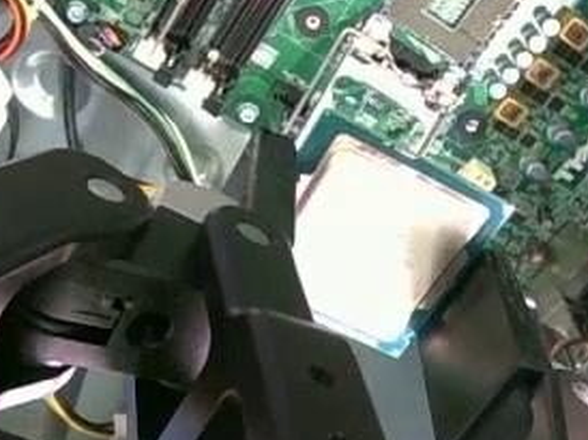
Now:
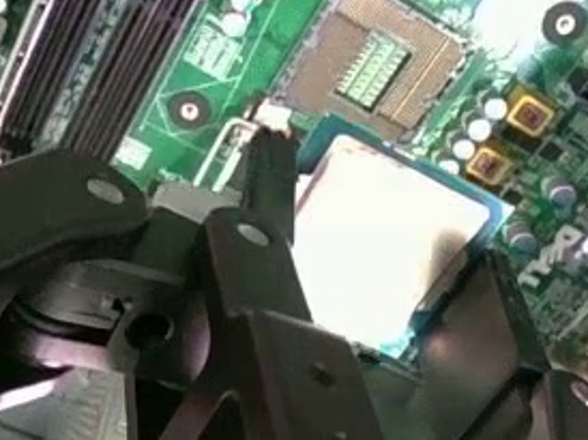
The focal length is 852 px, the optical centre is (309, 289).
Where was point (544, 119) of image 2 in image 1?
[586, 37]
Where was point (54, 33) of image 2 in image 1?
out of view
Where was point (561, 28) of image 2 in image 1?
out of view
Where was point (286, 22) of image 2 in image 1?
out of view
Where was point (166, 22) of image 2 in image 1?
out of view
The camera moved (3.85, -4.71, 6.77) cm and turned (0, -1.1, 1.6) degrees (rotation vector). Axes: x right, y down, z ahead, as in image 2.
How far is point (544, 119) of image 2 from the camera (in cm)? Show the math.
Same point in image 1: (586, 37)
Lens distortion: small
With the camera's turn undone = (586, 37) rotated by (0, 1.1, -1.6) degrees = (597, 27)
Shift in y = 27 - 119 = -92 px
Pixels from centre = 27 - 289 = -262 px
Depth = (focal length · move down - pixels from centre · move ahead) / shift = (852 · (-4.71) - (-262) · 6.77) / (-92) = (-4012.92 - (-1773.74)) / (-92) = -2239.18 / (-92) = 24.3 cm
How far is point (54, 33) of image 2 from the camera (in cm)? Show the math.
Same point in image 1: out of view, so can't triangulate
Depth ≈ 22.3 cm
